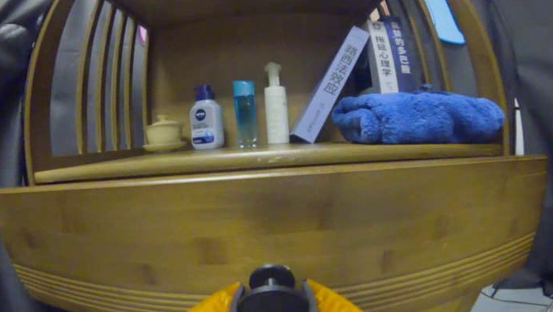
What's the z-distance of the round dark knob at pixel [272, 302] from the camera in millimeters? 110 millimetres
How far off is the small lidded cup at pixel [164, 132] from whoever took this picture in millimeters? 457 millimetres
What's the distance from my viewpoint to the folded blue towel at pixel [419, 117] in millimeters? 213 millimetres
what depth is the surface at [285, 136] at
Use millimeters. 509 millimetres
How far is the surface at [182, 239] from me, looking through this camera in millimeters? 153 millimetres
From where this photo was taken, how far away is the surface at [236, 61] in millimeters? 556 millimetres
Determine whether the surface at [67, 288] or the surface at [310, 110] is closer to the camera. the surface at [67, 288]
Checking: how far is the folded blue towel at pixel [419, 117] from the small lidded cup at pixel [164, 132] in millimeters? 420 millimetres
